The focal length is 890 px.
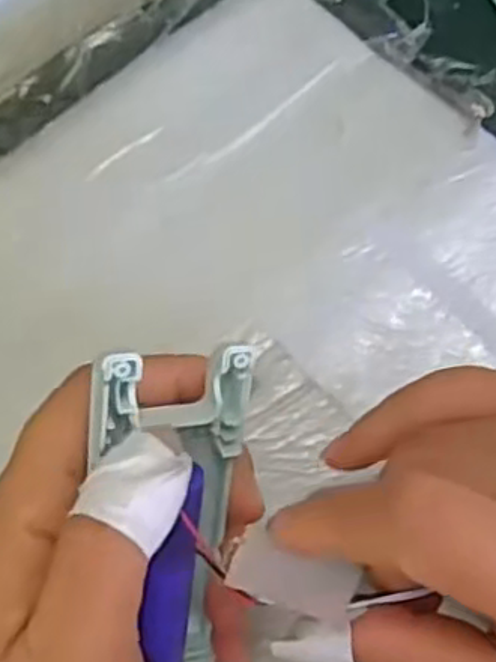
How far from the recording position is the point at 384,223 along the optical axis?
0.34 m

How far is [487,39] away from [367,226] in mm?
107

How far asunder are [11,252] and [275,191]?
10.1cm

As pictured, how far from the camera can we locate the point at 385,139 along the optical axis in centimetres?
34.5

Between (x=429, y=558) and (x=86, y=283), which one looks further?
(x=86, y=283)

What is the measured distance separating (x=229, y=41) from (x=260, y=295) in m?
0.11

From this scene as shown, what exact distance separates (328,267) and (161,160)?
0.08 metres

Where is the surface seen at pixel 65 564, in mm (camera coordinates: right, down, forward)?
(-39, 51, 199)

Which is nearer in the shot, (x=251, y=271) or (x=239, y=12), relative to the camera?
(x=251, y=271)

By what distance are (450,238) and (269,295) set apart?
0.07 metres

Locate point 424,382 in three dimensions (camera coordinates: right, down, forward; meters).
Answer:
(0.048, 0.014, 0.236)

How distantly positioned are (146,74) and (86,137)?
0.119 feet

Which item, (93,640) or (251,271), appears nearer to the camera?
(93,640)

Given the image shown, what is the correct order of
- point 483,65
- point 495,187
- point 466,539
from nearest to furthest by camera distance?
point 466,539 → point 495,187 → point 483,65

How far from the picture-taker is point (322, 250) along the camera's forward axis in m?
0.34

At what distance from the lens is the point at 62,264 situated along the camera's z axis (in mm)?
342

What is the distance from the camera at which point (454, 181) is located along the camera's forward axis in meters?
0.34

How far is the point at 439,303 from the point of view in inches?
12.91

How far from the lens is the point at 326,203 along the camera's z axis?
0.34 metres

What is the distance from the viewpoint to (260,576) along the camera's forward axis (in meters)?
0.21

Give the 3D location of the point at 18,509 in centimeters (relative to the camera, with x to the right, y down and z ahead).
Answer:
(-5.3, 4.2, 21.6)

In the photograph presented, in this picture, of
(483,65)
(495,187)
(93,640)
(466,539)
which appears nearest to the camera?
(466,539)

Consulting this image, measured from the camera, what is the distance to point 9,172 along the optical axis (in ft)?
1.17
